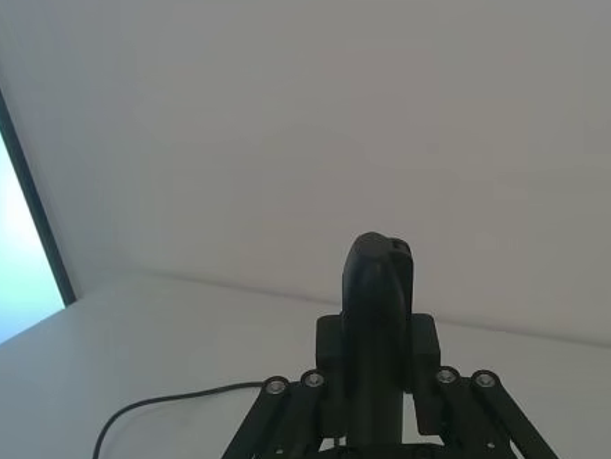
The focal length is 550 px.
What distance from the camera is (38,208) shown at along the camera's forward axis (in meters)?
0.893

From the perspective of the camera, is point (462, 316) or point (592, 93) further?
point (462, 316)

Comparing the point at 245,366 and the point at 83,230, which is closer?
the point at 245,366

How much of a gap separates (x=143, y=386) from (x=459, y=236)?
347 mm

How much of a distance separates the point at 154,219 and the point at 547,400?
0.546 metres

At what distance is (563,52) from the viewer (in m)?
0.414

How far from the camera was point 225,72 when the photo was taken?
0.595m

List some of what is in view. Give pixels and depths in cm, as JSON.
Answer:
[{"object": "wall", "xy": [434, 70], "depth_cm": 47.4}]

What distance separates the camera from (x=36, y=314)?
958 mm

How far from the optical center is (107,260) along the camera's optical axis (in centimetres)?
87.7

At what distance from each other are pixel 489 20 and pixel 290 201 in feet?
0.977

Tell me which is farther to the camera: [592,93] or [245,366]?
[245,366]

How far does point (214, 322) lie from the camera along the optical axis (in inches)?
24.78

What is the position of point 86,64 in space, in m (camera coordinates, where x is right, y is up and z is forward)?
(-0.272, 0.206, 0.699)

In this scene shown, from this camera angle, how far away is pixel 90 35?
0.671 metres

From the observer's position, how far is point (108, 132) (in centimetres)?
73.6

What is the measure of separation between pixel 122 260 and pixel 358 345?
76.1 centimetres

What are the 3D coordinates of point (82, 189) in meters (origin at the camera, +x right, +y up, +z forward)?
(-0.324, 0.059, 0.824)
